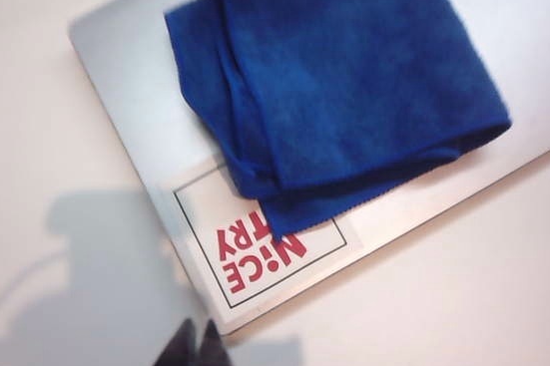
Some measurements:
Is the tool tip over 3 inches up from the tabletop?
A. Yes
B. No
A.
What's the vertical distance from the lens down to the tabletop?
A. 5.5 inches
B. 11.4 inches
B.
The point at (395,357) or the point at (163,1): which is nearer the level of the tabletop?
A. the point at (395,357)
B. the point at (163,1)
A.
